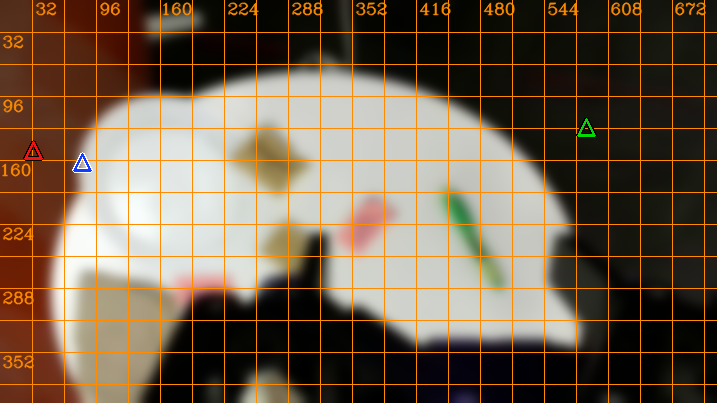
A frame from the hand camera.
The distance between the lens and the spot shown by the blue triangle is 397 millimetres.
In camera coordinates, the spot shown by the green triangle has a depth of 1147 millimetres.
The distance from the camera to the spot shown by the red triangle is 654 millimetres.
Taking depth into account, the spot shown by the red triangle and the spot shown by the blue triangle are 363 millimetres apart.
